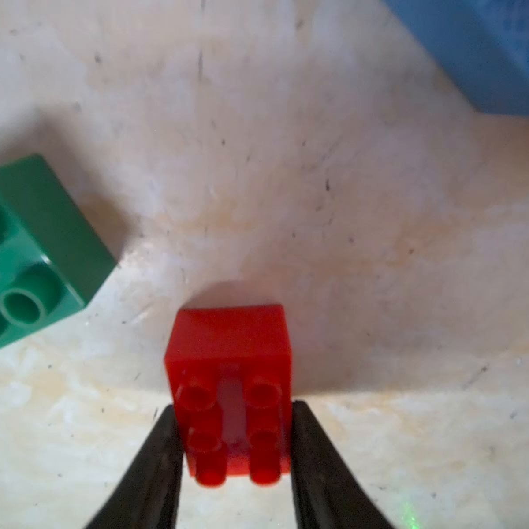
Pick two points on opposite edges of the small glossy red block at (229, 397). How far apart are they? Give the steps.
Real size ≈ 4.7 cm
Endpoints: (225, 308), (233, 475)
Size in the image = √((233 - 225)² + (475 - 308)²) = 167 px
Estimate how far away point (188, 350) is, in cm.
7.5
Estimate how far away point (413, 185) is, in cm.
7.5
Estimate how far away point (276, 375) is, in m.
0.07
